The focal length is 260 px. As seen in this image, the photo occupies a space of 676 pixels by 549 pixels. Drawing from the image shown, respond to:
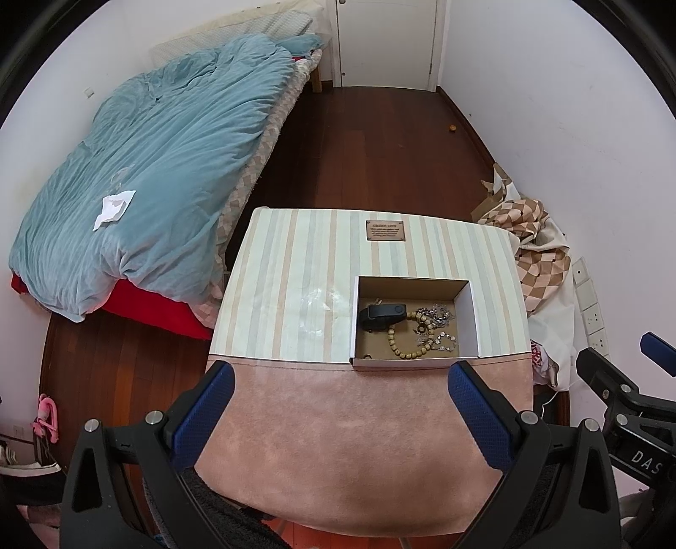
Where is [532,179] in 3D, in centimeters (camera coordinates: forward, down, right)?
(84.6, -47.9, 86.1)

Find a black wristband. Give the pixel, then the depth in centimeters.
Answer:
[382, 316], 36.6 centimeters

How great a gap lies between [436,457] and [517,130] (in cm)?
136.2

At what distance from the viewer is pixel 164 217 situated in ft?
1.234

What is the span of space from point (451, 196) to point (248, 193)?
38.07 inches

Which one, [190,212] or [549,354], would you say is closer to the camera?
[190,212]

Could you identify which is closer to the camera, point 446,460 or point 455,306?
point 446,460

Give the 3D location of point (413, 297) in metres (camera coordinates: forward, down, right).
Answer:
(0.419, 0.019, 0.122)

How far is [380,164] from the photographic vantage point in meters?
1.254

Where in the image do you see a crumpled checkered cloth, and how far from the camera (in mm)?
[532,236], 688 mm

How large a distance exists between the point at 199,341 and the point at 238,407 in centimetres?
61.7

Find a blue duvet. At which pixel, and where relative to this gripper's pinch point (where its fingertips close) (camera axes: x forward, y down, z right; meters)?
(148, 168), offset (0.278, -0.293, -0.420)

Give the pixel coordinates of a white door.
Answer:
(387, 38)

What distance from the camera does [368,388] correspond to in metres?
0.368

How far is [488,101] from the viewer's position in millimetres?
1053

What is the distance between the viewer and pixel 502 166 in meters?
1.091

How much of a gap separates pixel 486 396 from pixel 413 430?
31.5cm

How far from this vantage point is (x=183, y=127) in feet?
1.784

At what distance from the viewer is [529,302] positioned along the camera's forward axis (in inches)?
26.43

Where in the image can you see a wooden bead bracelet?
(407, 338)

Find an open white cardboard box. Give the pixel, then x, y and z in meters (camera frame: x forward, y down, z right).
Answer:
[470, 321], at (0.348, 0.051, 0.193)

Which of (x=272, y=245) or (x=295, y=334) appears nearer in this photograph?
(x=295, y=334)

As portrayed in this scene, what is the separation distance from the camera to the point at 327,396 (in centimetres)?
36.6
